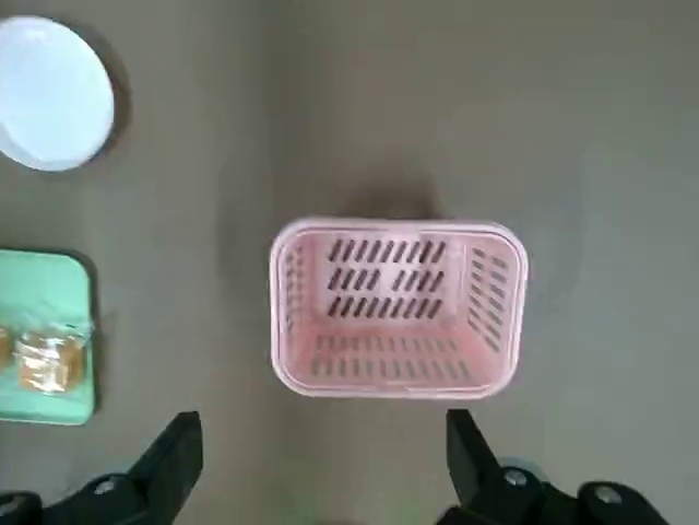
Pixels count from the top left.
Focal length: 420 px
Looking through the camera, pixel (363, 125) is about 56.3 cm away.
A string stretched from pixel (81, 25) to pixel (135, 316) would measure 39.3 cm.
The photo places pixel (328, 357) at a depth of 54.4 cm.
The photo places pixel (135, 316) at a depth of 62.1 cm.
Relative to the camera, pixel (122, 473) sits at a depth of 67.5 cm.
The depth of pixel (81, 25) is 54.0 cm.
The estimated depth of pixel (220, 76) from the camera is 55.1 cm.
